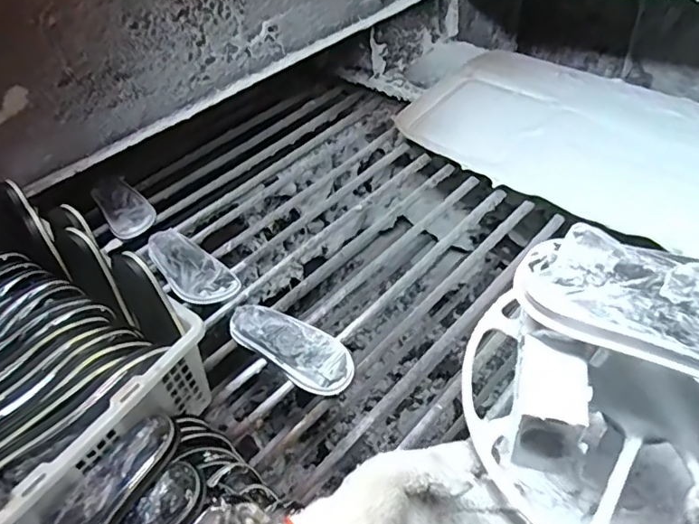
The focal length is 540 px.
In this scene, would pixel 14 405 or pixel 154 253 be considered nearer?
pixel 14 405

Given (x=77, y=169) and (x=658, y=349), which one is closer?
(x=658, y=349)

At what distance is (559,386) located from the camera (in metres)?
0.371

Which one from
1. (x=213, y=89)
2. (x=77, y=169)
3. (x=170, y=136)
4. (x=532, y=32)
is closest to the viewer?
(x=77, y=169)

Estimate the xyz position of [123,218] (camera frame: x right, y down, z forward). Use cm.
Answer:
(-46.9, -9.1, 111.6)

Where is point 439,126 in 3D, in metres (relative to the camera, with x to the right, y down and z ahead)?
(0.203, -0.306, 1.217)

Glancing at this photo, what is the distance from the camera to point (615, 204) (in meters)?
1.010

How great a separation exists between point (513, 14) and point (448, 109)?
0.796 m

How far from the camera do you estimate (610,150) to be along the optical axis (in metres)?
1.084

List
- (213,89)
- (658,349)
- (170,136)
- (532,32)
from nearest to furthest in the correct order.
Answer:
(658,349)
(213,89)
(170,136)
(532,32)

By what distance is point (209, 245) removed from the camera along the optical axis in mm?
1125

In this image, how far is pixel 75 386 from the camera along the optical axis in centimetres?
59.5

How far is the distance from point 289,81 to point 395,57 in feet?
0.945

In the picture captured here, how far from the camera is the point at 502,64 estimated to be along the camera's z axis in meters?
1.370

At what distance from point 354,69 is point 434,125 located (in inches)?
14.28

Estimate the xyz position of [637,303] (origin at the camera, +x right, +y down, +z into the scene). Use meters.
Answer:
(0.184, 0.026, 0.352)

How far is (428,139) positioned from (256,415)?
71.4 cm

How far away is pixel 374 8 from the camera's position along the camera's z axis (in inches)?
50.77

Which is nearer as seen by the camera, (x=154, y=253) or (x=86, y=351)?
(x=86, y=351)

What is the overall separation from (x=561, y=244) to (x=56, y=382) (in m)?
0.543

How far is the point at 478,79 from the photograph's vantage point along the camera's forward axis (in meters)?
1.301

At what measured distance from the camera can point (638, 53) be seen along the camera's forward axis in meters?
1.596

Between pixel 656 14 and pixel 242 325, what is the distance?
1.431 meters
